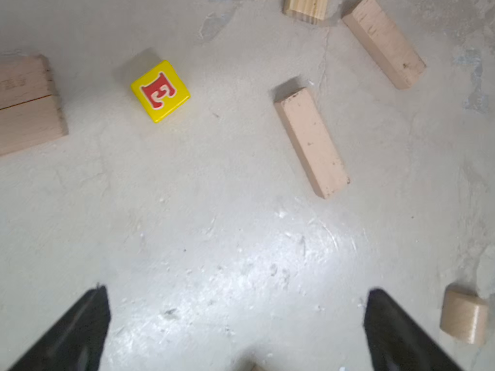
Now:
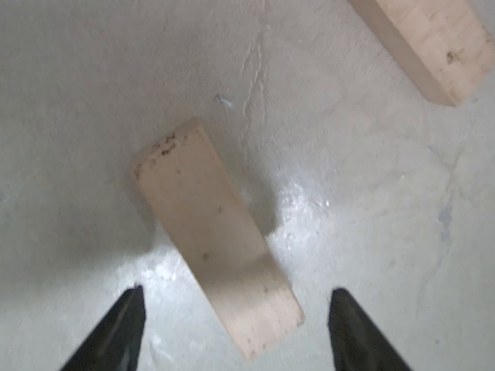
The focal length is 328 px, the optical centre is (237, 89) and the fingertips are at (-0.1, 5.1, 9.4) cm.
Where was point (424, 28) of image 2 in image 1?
[393, 53]
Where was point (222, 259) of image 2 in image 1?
[315, 146]
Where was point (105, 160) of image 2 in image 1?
[261, 104]
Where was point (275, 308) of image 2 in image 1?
[337, 173]
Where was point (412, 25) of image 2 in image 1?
[388, 52]
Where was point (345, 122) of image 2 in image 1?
[361, 96]
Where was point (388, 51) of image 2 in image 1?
[378, 65]
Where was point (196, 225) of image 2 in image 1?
[305, 129]
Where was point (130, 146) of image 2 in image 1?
[271, 99]
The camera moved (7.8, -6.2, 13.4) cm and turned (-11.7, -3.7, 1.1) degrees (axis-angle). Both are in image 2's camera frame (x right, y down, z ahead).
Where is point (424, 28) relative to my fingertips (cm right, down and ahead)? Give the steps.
Same point in image 1: (393, 53)
Lens distortion: small
With the camera's turn undone = (393, 53) rotated by (11.7, 3.7, -1.1) degrees = (427, -23)
Disparity in y = -23 - 28 = -51 px
Pixels from centre = -23 - 89 = -112 px
Depth = (focal length * move down - pixels from centre * move ahead) / disparity = (328 * (-6.2) - (-112) * 13.4) / (-51) = (-2033.6 - (-1500.8)) / (-51) = -532.8 / (-51) = 10.4 cm
Right of the camera: about 6.0 cm
Down from the camera: about -1.8 cm
Offset = (right, down, depth) - fingertips = (6.0, -1.8, 10.4) - (-0.1, 5.1, 9.4) = (6.1, -6.9, 1.0) cm
Would closing now pinch that exact spot? no
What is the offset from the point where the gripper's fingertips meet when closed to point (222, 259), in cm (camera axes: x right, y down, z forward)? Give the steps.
Same point in image 1: (315, 146)
Lens distortion: small
With the camera's turn undone = (315, 146) rotated by (11.7, 3.7, -1.1) degrees = (337, 77)
Disparity in y = 77 - 259 = -182 px
Pixels from centre = 77 - 89 = -12 px
Depth = (focal length * move down - pixels from centre * move ahead) / disparity = (328 * (-6.2) - (-12) * 13.4) / (-182) = (-2033.6 - (-160.8)) / (-182) = -1872.8 / (-182) = 10.3 cm
Right of the camera: about -0.5 cm
Down from the camera: about 5.0 cm
Offset = (right, down, depth) - fingertips = (-0.5, 5.0, 10.3) - (-0.1, 5.1, 9.4) = (-0.4, -0.1, 0.9) cm
Would closing now pinch that exact spot? maybe
